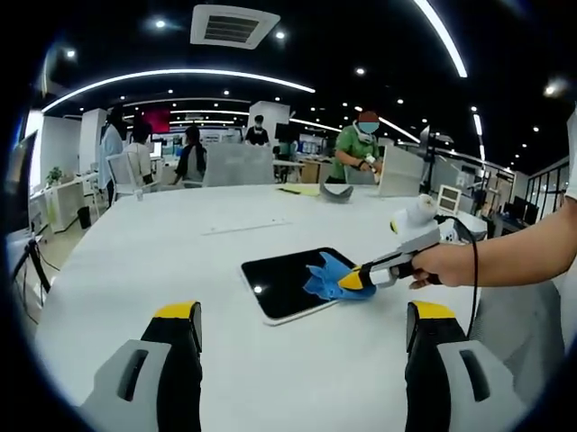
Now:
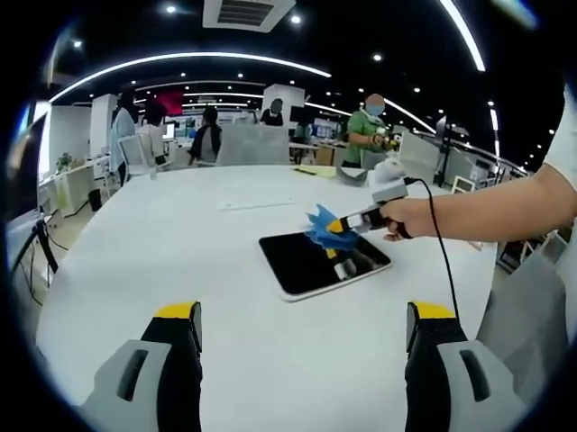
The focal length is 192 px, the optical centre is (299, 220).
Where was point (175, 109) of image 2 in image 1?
[162, 127]
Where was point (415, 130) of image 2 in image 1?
[399, 141]
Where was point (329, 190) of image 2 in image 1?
[313, 209]
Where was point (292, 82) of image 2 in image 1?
[277, 99]
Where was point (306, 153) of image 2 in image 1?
[291, 170]
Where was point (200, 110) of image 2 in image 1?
[187, 127]
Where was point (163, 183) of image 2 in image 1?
[151, 204]
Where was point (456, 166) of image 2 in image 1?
[442, 174]
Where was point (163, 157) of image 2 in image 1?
[151, 176]
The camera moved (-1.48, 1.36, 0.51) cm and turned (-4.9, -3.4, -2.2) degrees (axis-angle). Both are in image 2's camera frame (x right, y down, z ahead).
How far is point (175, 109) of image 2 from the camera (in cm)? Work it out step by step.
Match in image 1: (162, 127)
Lens distortion: too large to triangulate
Depth ≈ 194.0 cm
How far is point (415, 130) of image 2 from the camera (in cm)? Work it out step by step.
Match in image 1: (399, 141)
Lens distortion: too large to triangulate
Depth ≈ 509.1 cm
